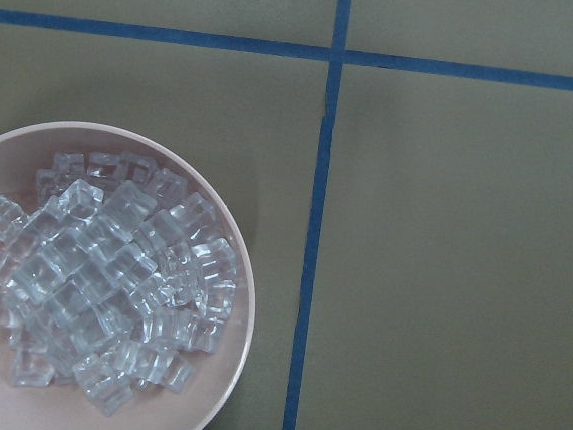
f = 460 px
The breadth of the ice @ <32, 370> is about 2.7 cm.
